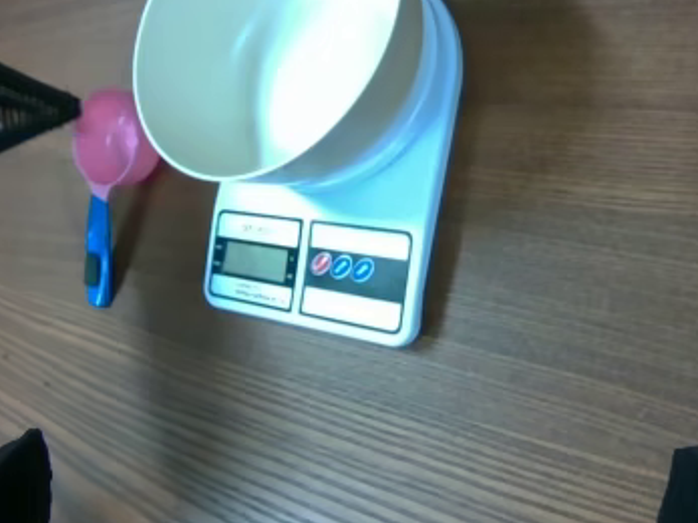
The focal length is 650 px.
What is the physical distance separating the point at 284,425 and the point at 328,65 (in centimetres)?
21.5

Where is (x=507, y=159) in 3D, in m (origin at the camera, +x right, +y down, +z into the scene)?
(0.086, -0.055, 0.349)

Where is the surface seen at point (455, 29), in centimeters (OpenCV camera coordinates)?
(6.0, -13.1, 36.2)

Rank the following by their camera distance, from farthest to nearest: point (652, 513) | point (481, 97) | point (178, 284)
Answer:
point (178, 284), point (481, 97), point (652, 513)

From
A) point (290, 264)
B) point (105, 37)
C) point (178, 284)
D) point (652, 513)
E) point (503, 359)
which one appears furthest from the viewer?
point (105, 37)

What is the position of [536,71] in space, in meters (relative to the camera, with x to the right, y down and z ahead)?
(0.102, -0.104, 0.348)

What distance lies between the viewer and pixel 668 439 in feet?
0.951

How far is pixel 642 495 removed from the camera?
29.2cm

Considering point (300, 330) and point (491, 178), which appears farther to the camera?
point (300, 330)

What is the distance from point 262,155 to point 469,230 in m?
0.128

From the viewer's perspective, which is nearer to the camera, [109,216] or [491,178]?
[491,178]

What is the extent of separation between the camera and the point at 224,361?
0.431 metres

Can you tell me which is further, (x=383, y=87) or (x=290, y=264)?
(x=290, y=264)

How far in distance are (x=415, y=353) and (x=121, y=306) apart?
243mm

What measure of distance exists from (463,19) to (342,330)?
0.640 feet

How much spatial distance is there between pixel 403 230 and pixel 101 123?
9.99 inches

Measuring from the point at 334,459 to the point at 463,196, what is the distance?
16.6 centimetres

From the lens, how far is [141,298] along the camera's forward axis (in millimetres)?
480

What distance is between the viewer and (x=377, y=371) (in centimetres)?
37.1

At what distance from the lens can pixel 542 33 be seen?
1.147 feet

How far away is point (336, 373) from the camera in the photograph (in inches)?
15.13

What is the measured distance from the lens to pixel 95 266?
48.7cm

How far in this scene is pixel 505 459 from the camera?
0.326 metres
